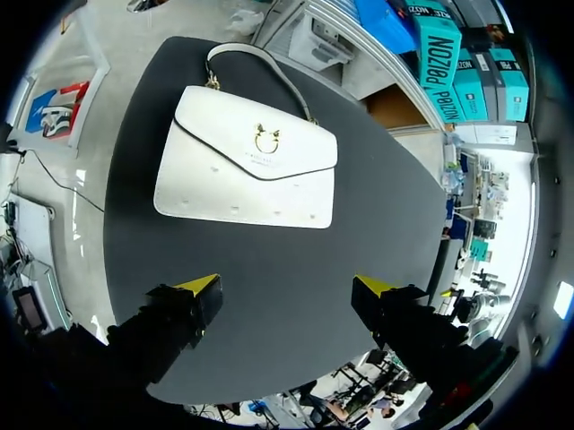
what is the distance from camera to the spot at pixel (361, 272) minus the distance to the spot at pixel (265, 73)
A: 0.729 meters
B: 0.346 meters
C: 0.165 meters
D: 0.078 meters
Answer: C
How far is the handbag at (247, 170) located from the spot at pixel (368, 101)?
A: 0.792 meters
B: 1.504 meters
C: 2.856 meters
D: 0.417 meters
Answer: B
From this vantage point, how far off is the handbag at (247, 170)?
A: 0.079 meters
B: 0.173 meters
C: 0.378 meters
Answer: B
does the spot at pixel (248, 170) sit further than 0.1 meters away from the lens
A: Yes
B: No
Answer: A
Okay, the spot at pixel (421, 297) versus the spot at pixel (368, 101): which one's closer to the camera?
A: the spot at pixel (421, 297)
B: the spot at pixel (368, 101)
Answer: A
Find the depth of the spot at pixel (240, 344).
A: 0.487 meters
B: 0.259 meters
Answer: B
